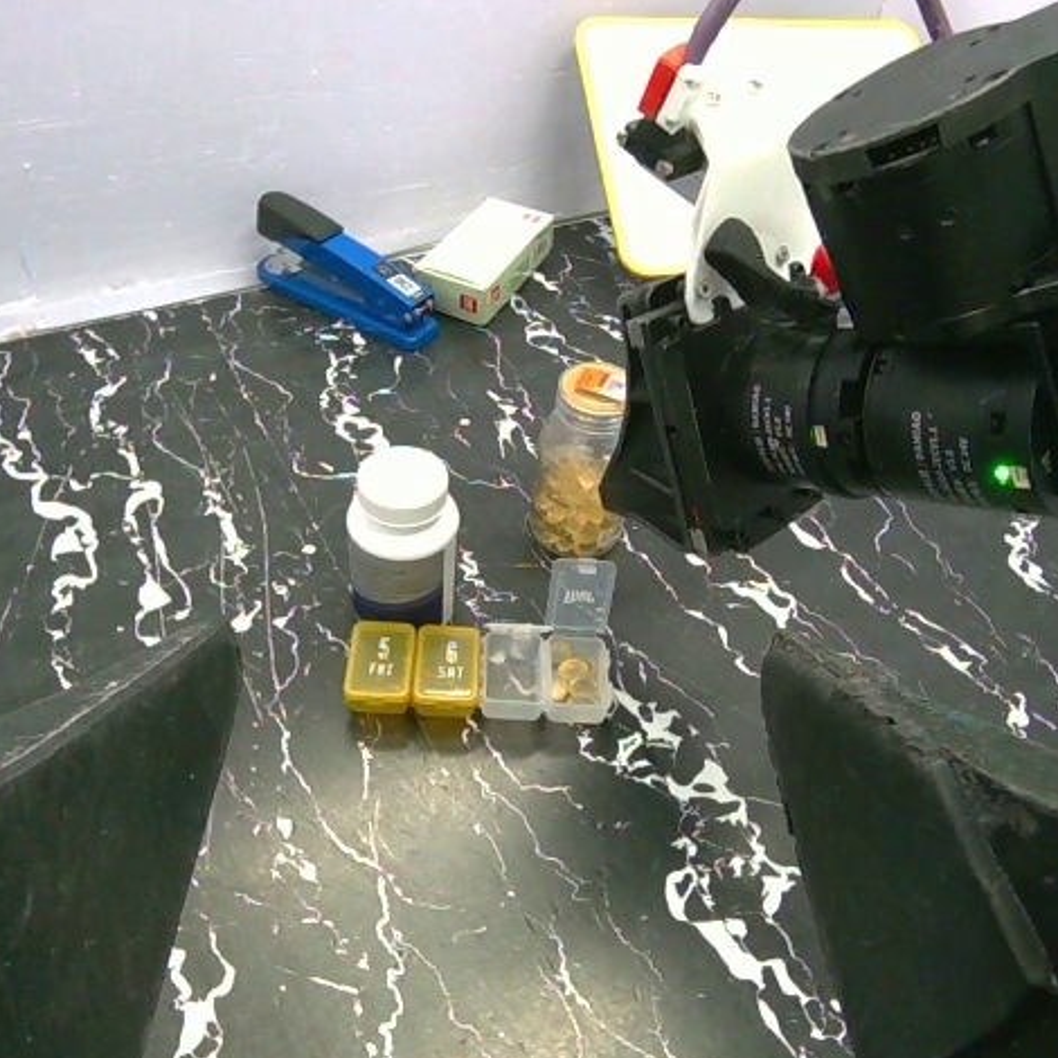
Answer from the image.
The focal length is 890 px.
the white round cap at x=399, y=478 measured width ... 3.9 centimeters
max dimension of the blue stapler at x=325, y=269 ... 14.8 centimeters
the white round cap at x=399, y=478 z distance from camera ... 37.7 centimeters
measured depth of the white box at x=473, y=269 ... 60.1 centimeters
true width of the white box at x=473, y=269 ... 6.3 centimeters
the blue stapler at x=325, y=269 real width ... 5.3 centimeters
